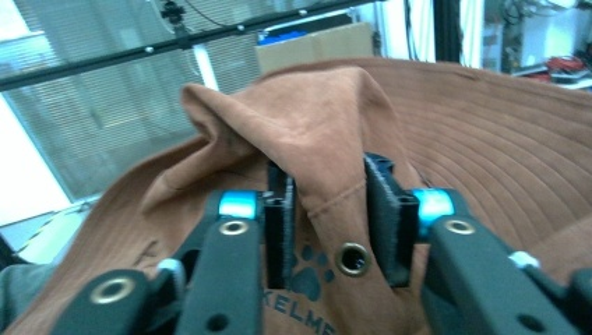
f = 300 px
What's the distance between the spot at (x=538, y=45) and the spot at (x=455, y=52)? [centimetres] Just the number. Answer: 171.8
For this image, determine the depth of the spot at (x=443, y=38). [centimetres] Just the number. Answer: 128.5
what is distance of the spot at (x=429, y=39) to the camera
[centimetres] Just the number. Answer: 132.8
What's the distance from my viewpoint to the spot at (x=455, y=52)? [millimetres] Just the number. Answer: 1305
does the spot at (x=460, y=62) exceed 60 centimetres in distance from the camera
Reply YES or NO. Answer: YES
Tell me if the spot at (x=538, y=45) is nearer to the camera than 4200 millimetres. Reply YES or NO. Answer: YES
